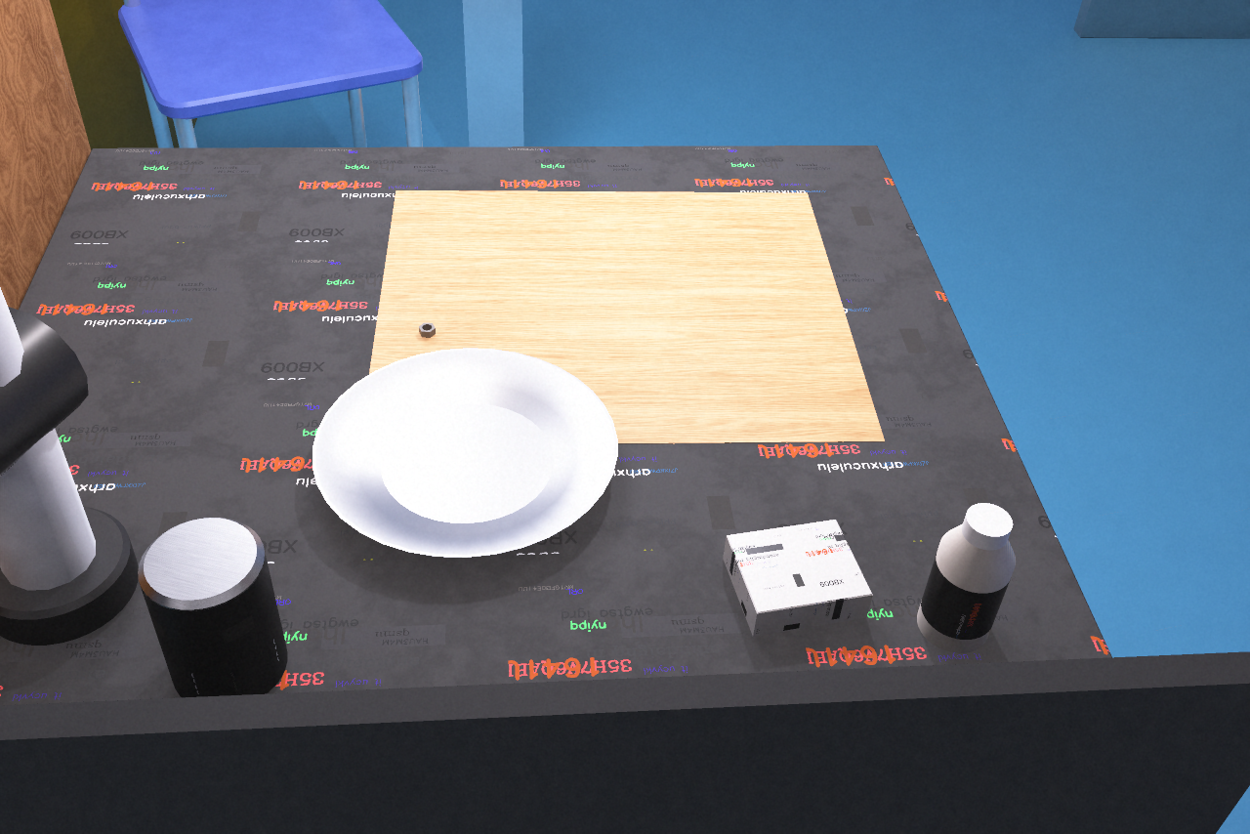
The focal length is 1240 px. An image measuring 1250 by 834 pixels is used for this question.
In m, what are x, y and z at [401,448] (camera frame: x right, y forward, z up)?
(-0.176, 0.976, -0.025)

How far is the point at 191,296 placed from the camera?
1118 millimetres

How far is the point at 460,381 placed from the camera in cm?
102.9

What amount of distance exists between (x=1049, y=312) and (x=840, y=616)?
1.72m

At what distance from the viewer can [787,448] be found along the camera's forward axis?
1.00m

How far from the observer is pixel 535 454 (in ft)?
3.21

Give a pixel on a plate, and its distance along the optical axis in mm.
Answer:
(465, 452), 976 mm

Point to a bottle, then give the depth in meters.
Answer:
[968,580], 0.808 meters

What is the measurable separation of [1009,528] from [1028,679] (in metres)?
0.17

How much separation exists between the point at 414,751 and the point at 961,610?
39.1cm

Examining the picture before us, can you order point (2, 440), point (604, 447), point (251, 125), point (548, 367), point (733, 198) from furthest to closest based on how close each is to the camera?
1. point (251, 125)
2. point (733, 198)
3. point (548, 367)
4. point (604, 447)
5. point (2, 440)

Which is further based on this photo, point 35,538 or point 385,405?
point 385,405

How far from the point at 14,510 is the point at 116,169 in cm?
60.9

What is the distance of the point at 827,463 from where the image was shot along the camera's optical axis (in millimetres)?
992

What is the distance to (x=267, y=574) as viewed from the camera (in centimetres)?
76.1

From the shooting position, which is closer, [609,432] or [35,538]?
[35,538]

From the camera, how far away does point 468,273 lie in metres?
1.16

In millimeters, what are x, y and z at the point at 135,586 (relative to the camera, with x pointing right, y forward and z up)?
(-341, 861, -118)

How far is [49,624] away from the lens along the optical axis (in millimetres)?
811
